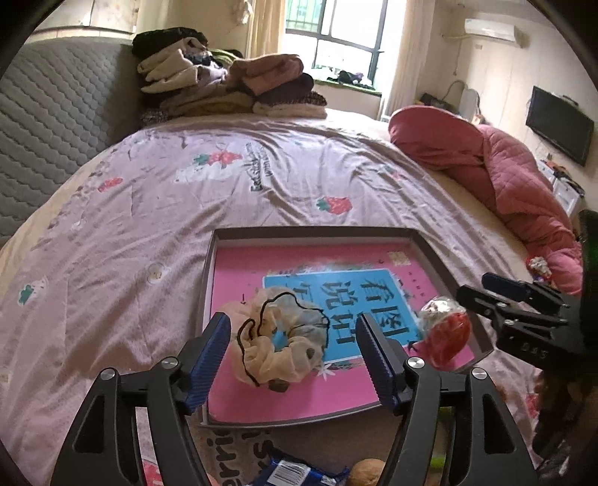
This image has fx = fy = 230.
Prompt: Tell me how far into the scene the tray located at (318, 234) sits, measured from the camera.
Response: ~310 millimetres

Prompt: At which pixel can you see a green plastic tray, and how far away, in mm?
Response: green plastic tray not visible

